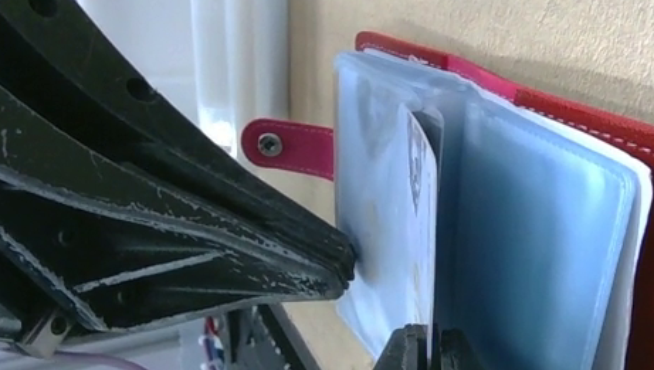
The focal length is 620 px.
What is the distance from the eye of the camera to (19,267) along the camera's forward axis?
0.637 ft

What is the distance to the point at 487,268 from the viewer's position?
0.13 metres

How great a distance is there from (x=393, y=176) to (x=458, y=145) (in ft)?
0.10

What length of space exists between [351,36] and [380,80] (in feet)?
0.24

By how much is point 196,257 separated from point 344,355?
0.397ft

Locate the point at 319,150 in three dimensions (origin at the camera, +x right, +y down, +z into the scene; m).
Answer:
(-0.002, -0.012, 0.224)

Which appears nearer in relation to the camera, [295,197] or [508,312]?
[508,312]

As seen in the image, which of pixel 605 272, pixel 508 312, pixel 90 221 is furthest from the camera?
pixel 90 221

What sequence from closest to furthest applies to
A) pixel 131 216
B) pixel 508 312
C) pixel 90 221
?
pixel 508 312 < pixel 131 216 < pixel 90 221

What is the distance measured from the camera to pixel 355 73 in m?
0.18

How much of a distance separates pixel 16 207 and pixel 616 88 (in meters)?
0.16

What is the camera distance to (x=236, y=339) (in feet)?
1.64

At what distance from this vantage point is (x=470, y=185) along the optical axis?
0.14 m

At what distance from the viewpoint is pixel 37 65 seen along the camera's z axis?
0.18 metres

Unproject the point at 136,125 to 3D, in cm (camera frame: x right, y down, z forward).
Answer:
(-5.2, -1.7, 18.5)

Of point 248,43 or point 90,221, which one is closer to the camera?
point 90,221

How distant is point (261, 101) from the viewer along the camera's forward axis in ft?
0.95

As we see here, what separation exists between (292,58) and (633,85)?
0.20 meters

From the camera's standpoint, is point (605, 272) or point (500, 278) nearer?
point (605, 272)

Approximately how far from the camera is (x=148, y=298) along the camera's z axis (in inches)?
8.34

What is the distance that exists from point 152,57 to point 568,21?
325 mm

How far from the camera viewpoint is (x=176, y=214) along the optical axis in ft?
0.58

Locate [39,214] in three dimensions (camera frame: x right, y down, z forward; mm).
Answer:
(-79, 9, 189)
